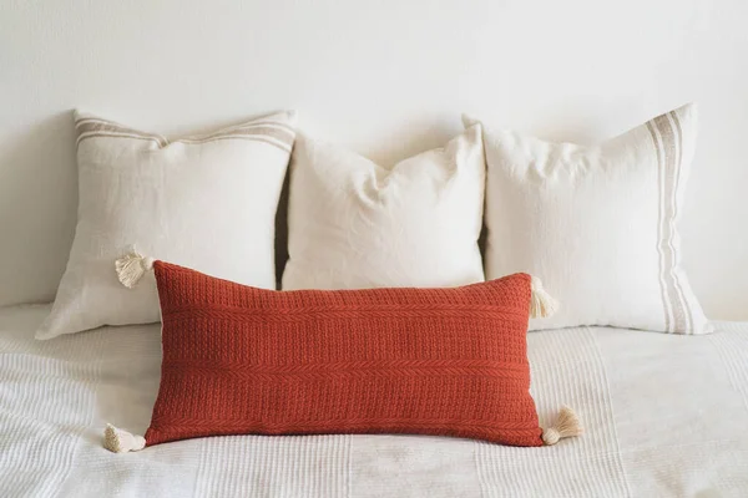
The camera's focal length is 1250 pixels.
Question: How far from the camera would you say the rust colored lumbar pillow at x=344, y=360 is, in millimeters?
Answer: Looks like 2516 millimeters.

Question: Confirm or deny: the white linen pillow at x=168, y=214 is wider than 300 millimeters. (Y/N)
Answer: Y

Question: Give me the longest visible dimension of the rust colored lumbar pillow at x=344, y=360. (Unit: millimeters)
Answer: 732 millimeters end to end.

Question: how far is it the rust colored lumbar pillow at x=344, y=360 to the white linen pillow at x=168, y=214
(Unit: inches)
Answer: About 21.4 inches apart.

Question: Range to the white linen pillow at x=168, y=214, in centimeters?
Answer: I'd say 274.4 centimeters.

